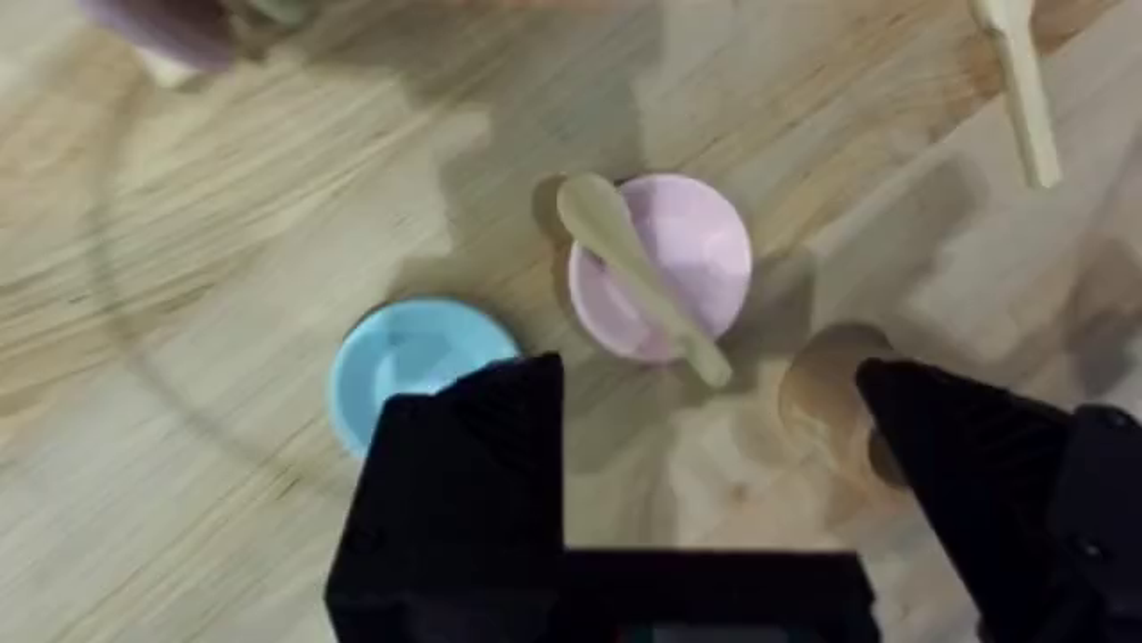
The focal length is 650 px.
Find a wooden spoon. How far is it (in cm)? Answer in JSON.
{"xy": [645, 279], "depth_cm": 26.5}
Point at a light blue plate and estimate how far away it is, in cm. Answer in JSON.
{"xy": [416, 365], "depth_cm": 26.9}
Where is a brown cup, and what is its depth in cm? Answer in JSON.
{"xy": [839, 397], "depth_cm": 26.7}
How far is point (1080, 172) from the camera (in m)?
0.31
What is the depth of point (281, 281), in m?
0.26
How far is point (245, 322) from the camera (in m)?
0.26
